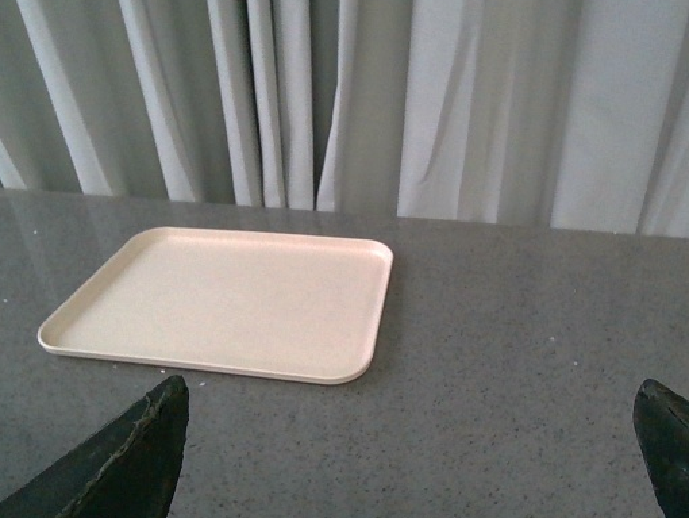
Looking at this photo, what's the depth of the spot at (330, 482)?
35.9 cm
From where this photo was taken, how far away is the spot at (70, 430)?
40.9 cm
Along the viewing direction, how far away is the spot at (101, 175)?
75.9 cm
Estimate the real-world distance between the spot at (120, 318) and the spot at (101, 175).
31.4 cm
